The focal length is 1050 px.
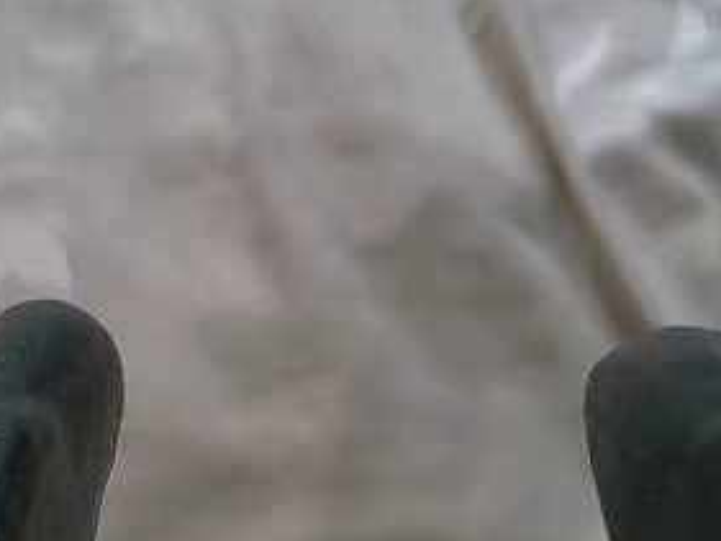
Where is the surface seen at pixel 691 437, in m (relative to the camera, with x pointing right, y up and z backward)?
(0.025, -0.013, -0.081)

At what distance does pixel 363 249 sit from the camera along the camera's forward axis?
0.33 m

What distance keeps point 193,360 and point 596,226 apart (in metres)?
0.14

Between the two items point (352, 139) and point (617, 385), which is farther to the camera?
point (352, 139)

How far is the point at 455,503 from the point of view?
0.29 meters

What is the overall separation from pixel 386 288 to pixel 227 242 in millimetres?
53

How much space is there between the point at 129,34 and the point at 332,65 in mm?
77

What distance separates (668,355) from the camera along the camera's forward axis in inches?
3.78

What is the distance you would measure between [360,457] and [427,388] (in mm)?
31

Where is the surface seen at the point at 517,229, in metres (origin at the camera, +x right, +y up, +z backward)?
(0.050, 0.013, -0.342)

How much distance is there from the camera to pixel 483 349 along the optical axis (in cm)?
31.8

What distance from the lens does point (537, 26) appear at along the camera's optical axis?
403 mm

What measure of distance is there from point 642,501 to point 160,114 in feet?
0.97

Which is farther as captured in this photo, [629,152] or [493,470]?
[629,152]

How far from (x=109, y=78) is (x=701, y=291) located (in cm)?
21.5

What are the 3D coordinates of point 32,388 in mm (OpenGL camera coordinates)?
(-26, -9, -79)

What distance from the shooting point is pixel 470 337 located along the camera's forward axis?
32.0cm

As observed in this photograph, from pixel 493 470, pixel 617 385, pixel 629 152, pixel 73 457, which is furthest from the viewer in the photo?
pixel 629 152

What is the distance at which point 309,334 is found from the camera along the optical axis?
1.034 feet

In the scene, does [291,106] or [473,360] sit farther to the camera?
[291,106]

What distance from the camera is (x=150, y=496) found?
283 mm

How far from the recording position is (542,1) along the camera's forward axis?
1.350ft

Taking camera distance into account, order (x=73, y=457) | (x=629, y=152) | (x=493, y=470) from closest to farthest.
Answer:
(x=73, y=457) < (x=493, y=470) < (x=629, y=152)
